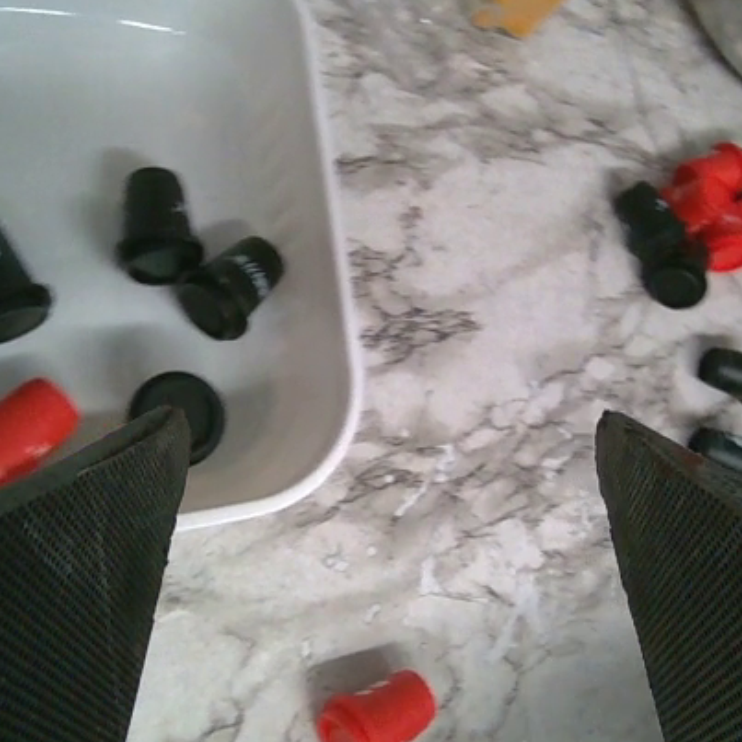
<question>How far is the black coffee capsule near (2, 306) from the end effector fingertips in cm? Just the number.</question>
<answer>17.6</answer>
